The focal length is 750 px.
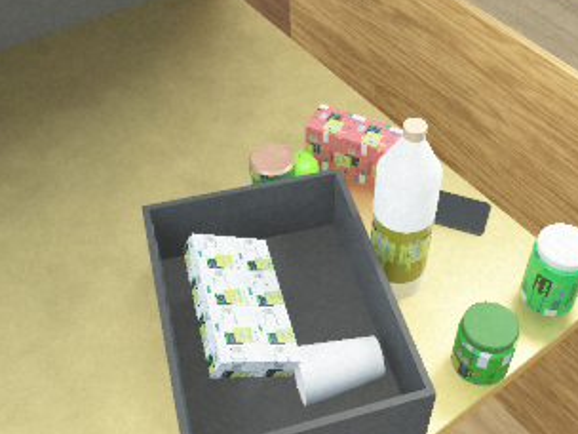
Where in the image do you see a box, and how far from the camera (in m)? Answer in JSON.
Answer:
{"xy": [240, 307], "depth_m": 0.979}

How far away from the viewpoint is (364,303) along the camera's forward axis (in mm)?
1122

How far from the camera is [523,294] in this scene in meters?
1.107

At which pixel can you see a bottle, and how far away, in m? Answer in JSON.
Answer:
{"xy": [405, 208], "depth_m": 0.977}

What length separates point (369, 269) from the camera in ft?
3.450

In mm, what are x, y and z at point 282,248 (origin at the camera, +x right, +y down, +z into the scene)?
(-10, 50, 1198)

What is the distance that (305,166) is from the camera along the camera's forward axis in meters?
1.249

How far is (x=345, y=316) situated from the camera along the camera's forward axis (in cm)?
110.8

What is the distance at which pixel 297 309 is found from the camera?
44.07 inches

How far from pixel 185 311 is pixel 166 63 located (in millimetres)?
614

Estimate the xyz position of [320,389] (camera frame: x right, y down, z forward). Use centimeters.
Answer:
(4.1, 22.1, 96.9)

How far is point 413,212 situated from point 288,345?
0.782ft

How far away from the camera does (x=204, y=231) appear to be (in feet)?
3.821

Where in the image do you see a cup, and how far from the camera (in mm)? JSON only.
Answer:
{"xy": [337, 368], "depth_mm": 973}

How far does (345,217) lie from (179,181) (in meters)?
0.326

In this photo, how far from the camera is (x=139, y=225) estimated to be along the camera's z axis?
4.075ft

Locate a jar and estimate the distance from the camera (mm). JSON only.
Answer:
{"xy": [556, 269], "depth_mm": 1023}
